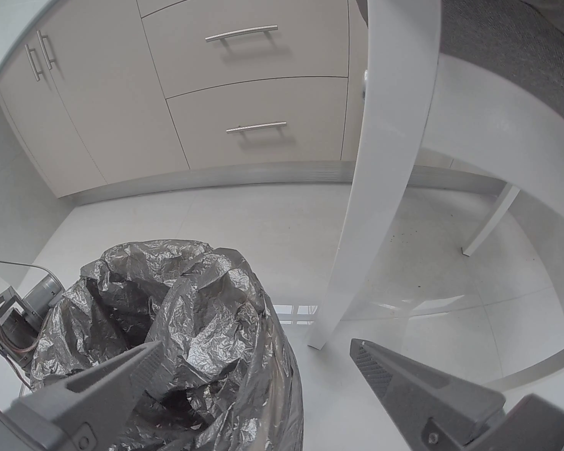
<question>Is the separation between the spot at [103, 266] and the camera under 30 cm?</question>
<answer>yes</answer>
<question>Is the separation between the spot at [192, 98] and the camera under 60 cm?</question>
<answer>yes</answer>
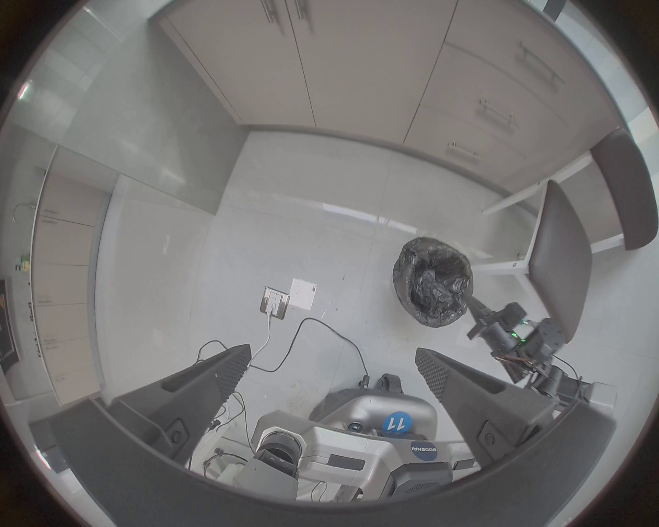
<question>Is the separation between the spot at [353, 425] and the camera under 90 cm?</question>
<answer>yes</answer>
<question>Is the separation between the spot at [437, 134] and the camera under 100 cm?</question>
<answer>yes</answer>
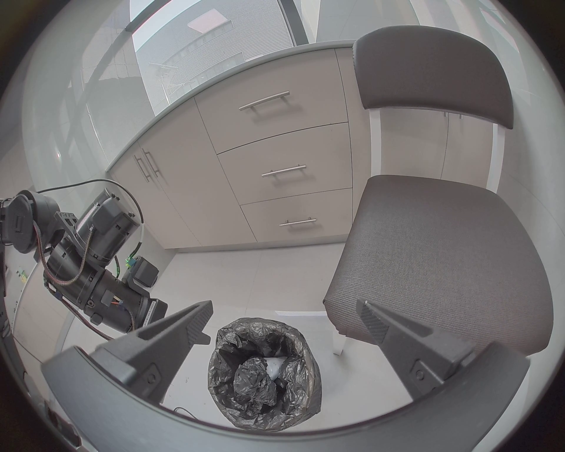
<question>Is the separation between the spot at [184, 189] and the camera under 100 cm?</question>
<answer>yes</answer>
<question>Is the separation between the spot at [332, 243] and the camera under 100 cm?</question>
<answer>yes</answer>
